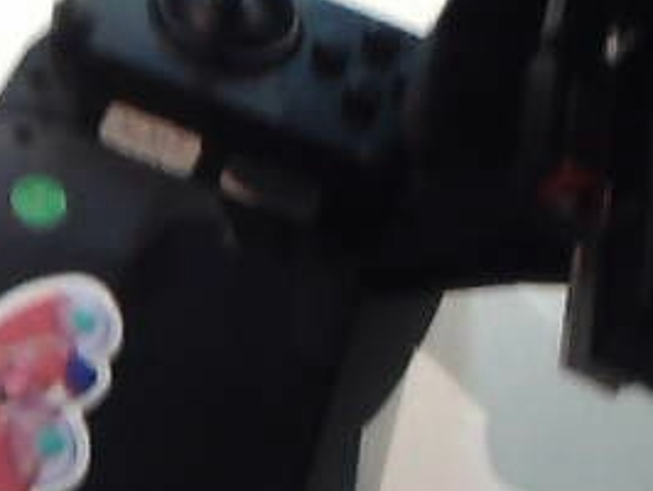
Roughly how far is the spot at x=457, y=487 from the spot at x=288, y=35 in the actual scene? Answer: About 0.099 meters.
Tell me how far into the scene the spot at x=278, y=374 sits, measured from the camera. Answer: About 0.196 meters.
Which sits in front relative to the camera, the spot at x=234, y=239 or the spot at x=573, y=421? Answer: The spot at x=234, y=239.
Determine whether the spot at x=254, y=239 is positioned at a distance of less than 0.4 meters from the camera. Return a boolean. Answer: True
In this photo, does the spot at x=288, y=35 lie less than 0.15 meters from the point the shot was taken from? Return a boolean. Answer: False
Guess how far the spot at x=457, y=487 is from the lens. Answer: About 0.236 meters.
